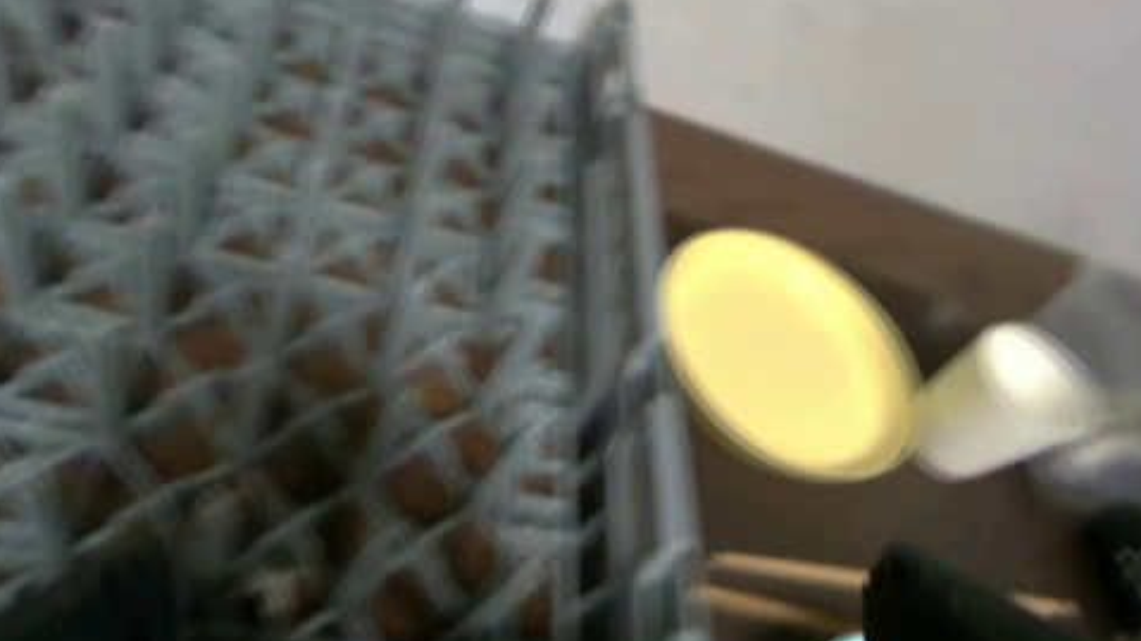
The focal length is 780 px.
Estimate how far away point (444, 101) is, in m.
0.515
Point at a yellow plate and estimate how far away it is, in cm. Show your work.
Pixel: (792, 361)
Opposite edges: (677, 249), (894, 466)
Size in the image = sqrt((894 - 677)^2 + (466 - 249)^2) = 307 px
Real size ≈ 19.0 cm
Depth = focal length * real size / size in the image = 780 * 19.0 / 307 = 48.3 cm
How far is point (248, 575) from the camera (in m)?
0.308
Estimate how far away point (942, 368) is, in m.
0.566
